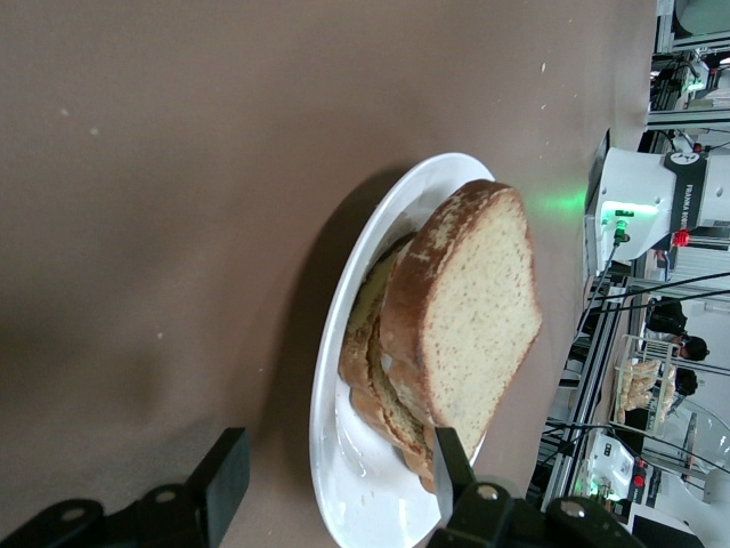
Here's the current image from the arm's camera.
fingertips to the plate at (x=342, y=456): 53 mm
